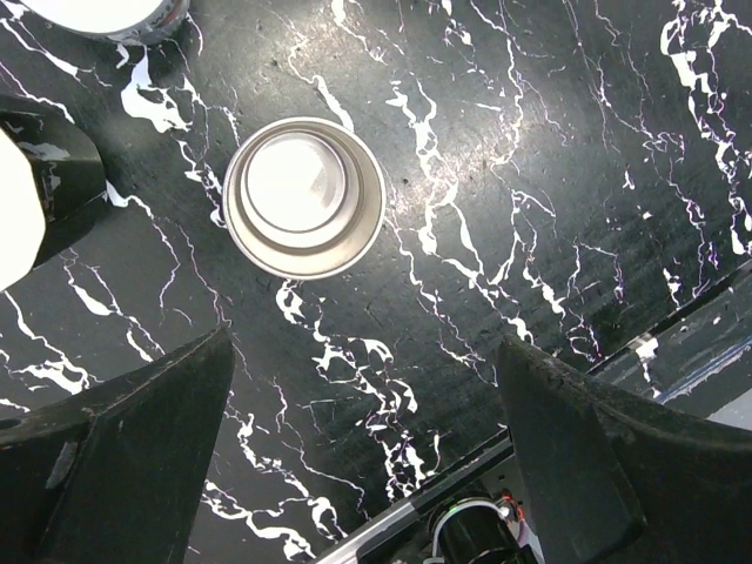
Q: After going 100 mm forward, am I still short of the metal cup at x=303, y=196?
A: Yes
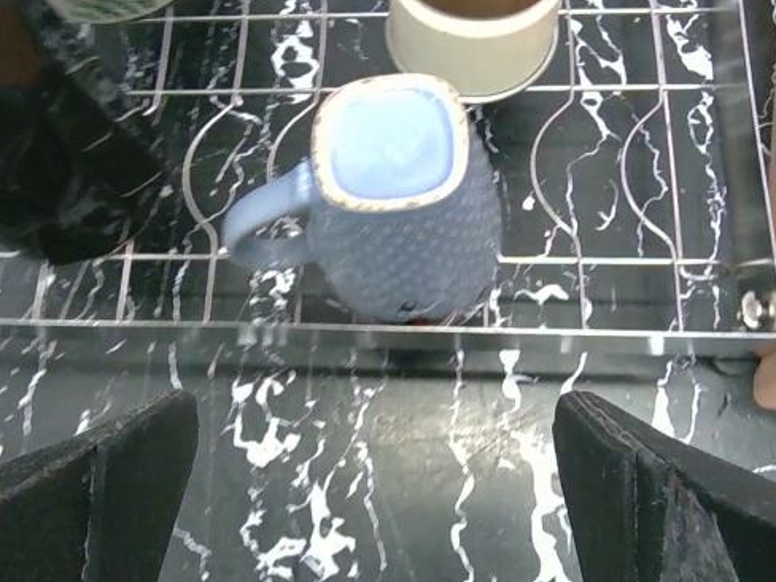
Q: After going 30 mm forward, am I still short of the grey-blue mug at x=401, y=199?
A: Yes
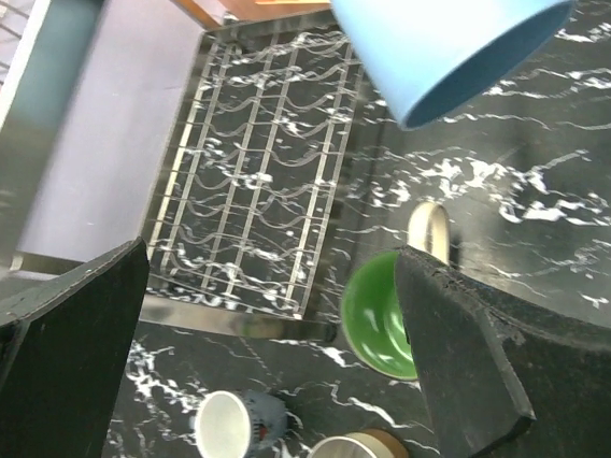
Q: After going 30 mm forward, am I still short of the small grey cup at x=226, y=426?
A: No
